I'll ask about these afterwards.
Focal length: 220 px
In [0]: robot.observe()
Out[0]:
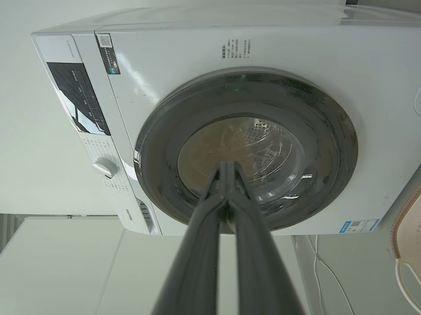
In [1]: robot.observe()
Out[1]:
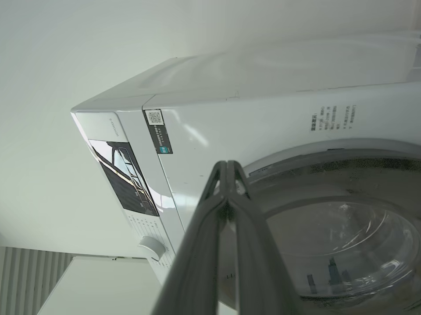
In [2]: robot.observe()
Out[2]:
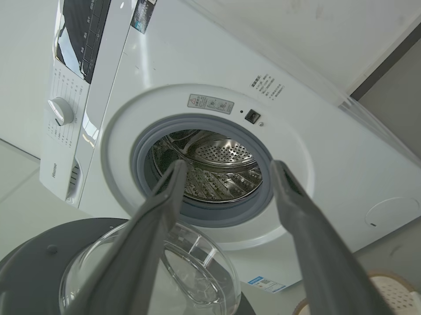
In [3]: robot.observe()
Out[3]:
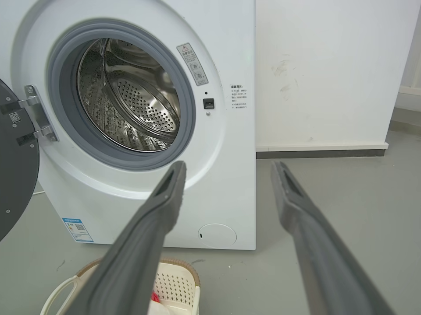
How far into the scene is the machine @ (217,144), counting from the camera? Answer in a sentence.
The depth is 50.5 centimeters.

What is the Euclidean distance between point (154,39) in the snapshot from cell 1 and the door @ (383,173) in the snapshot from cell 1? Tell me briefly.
Around 85.9 centimeters, point to point.

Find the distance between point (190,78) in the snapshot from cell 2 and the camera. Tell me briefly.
Maybe 36.2 centimeters.

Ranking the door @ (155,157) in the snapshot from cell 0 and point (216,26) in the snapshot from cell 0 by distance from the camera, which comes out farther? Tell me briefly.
The door @ (155,157) in the snapshot from cell 0.

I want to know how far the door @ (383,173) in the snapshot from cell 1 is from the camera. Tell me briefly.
Approximately 22.8 centimeters.

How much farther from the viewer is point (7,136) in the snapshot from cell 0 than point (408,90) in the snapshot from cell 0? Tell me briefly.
by 92.4 centimeters

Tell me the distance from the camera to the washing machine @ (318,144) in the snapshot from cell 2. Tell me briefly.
Maybe 39.0 centimeters.

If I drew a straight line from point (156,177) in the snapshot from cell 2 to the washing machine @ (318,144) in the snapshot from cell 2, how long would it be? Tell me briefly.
About 40.3 centimeters.

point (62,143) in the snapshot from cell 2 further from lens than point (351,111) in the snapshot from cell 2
yes

